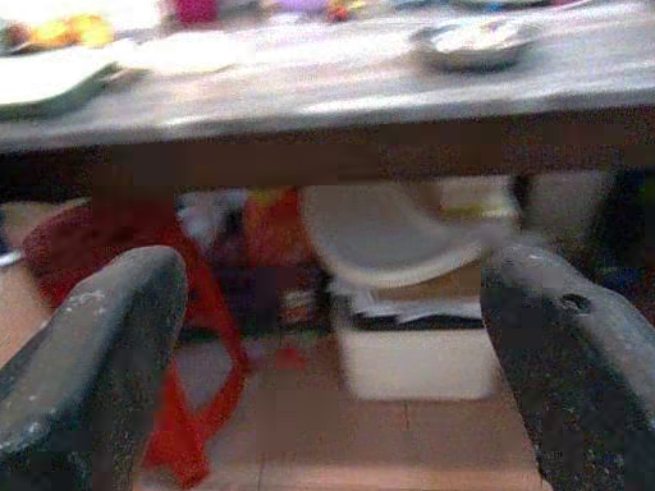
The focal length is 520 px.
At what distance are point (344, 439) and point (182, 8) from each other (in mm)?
828

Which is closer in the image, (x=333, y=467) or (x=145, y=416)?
(x=145, y=416)

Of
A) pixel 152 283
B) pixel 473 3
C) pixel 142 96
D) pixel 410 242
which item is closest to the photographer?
pixel 152 283

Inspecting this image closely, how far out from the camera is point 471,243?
95.9 centimetres

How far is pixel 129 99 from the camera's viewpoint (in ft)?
1.874

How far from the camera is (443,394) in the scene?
3.291ft

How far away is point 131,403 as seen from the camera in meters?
0.072

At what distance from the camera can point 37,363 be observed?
61 millimetres

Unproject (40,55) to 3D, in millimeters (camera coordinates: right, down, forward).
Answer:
(-404, -267, 711)

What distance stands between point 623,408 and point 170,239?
2.627ft

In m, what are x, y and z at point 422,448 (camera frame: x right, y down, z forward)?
(0.169, 0.360, 0.935)

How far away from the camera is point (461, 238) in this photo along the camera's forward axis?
966 millimetres

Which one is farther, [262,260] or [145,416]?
[262,260]

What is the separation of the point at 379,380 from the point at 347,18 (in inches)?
25.07

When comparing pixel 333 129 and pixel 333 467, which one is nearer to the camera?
pixel 333 129

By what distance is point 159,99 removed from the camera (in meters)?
0.563

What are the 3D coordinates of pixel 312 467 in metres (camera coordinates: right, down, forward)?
(-0.026, 0.391, 0.919)

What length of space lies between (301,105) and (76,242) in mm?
489

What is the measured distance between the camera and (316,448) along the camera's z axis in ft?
3.104

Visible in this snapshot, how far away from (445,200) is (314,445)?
53.2cm

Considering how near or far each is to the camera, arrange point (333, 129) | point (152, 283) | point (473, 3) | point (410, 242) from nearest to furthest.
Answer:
point (152, 283), point (333, 129), point (473, 3), point (410, 242)

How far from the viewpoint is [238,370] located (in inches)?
38.89
